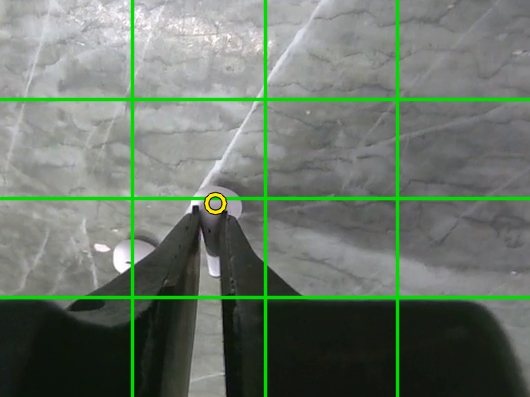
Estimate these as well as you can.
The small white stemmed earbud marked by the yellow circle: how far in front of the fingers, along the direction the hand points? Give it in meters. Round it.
0.01

